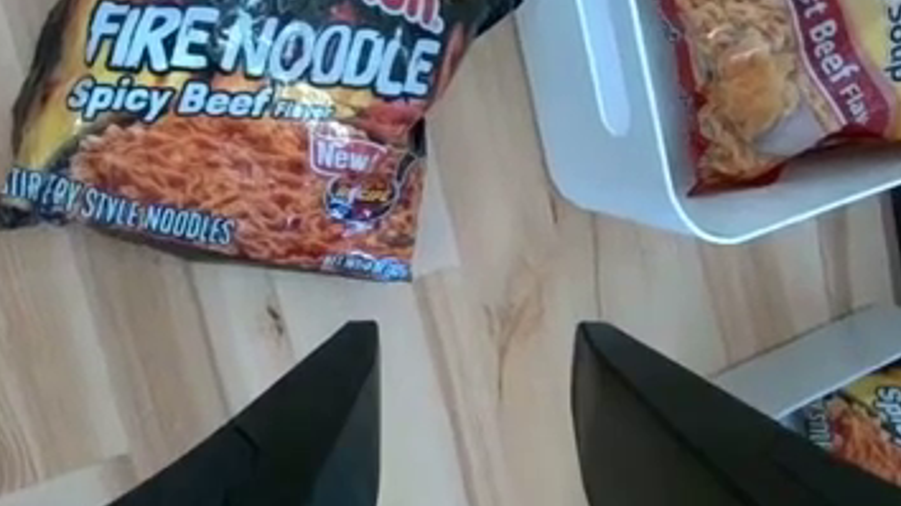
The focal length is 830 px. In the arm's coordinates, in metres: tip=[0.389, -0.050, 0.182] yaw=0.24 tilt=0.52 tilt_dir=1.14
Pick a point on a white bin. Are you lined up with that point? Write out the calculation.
White bin: at (599, 36)
Where the gripper would land: (248, 291)
Offset right in the image: about 0.103 m
Offset up in the image: about 0.084 m
Image right, in the arm's axes = (cos(yaw), sin(yaw)) = (cos(0.24), sin(0.24)) = (0.971, 0.238)
Image up, in the arm's axes = (-sin(yaw), cos(yaw)) = (-0.238, 0.971)
Move = offset right * image right + offset up * image up = 0.103 * (0.971, 0.238) + 0.084 * (-0.238, 0.971) = (0.080, 0.106) m
Target = tip + move = (0.389, -0.050) + (0.080, 0.106) = (0.469, 0.056) m
Length of the move = sqrt(0.080^2 + 0.106^2) = 0.133 m
Lined up (within 0.02 m)? 0.133 >= 0.02, so no
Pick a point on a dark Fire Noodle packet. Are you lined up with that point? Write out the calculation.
Dark Fire Noodle packet: at (245, 57)
Where the gripper would land: (248, 291)
Offset right in the image: about -0.010 m
Offset up in the image: about 0.069 m
Image right, in the arm's axes = (cos(yaw), sin(yaw)) = (cos(0.24), sin(0.24)) = (0.971, 0.238)
Image up, in the arm's axes = (-sin(yaw), cos(yaw)) = (-0.238, 0.971)
Move = offset right * image right + offset up * image up = -0.010 * (0.971, 0.238) + 0.069 * (-0.238, 0.971) = (-0.026, 0.065) m
Target = tip + move = (0.389, -0.050) + (-0.026, 0.065) = (0.363, 0.015) m
Length of the move = sqrt((-0.026)^2 + 0.065^2) = 0.070 m
Lined up (within 0.02 m)? 0.070 >= 0.02, so no
